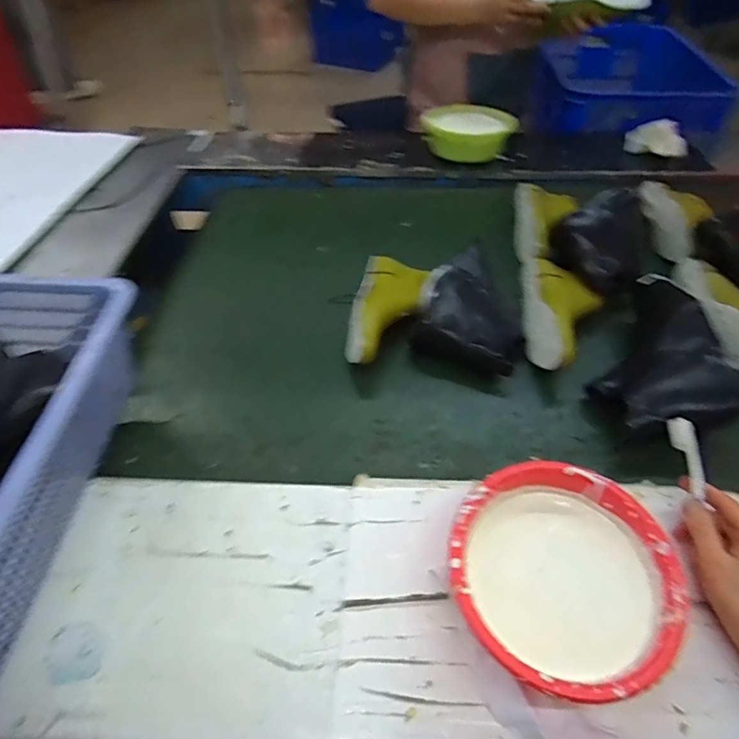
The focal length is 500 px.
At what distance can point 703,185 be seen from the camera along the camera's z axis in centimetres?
101.7

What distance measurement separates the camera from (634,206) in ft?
2.73

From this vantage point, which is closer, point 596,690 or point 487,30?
point 596,690

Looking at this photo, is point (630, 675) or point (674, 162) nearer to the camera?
point (630, 675)

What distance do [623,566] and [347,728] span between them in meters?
0.28

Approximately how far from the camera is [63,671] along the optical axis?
46.5 centimetres

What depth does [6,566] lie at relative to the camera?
1.451 feet

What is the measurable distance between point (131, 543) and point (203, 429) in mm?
179

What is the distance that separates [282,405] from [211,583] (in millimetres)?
250

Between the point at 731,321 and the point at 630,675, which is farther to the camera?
the point at 731,321

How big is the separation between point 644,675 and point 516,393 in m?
0.36

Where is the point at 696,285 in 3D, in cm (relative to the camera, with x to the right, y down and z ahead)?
(47.0, -12.1, 69.6)

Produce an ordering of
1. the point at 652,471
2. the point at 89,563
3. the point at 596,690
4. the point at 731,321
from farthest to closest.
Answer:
the point at 731,321, the point at 652,471, the point at 89,563, the point at 596,690

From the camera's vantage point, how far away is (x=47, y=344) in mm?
639

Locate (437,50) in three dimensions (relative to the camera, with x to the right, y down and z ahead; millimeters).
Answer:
(154, -722, 1101)

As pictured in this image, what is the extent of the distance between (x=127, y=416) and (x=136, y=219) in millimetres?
486

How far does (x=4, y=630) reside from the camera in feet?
1.50

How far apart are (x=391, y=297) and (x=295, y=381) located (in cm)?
19.0

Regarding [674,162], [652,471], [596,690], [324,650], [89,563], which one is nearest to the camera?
[596,690]

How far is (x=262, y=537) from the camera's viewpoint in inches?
20.99

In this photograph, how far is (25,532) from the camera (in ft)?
1.51

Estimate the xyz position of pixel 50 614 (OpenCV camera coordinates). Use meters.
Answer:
(-0.293, 0.225, 0.490)

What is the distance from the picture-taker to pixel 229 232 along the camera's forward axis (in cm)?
110.6
